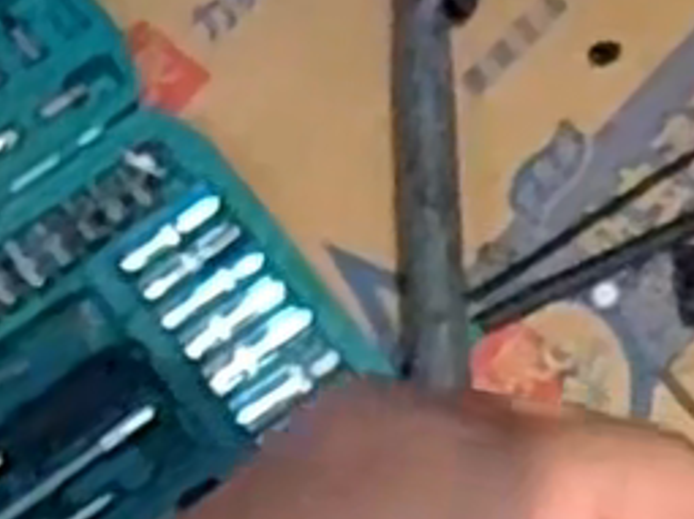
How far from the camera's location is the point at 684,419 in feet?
2.70

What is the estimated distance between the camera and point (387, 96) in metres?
0.90

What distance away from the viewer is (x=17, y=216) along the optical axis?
0.83 metres

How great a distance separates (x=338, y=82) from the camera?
0.89 meters

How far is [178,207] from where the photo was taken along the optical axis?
825 mm

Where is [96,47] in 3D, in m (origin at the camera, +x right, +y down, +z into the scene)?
(-0.118, -0.100, 0.867)

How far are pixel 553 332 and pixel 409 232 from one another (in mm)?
78

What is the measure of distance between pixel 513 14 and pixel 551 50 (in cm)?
2.6

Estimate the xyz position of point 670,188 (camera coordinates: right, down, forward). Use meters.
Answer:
(0.150, -0.033, 0.868)

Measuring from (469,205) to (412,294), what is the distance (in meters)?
0.06

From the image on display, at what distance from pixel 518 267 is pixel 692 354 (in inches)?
3.37

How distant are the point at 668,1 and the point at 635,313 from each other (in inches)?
6.80

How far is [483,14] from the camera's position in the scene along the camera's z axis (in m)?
0.90

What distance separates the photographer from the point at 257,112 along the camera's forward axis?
0.88m

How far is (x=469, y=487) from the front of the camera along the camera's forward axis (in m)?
0.26

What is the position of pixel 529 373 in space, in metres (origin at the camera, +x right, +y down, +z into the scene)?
(0.080, 0.050, 0.826)

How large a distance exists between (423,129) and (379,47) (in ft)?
0.25

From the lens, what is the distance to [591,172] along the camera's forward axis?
0.87 m
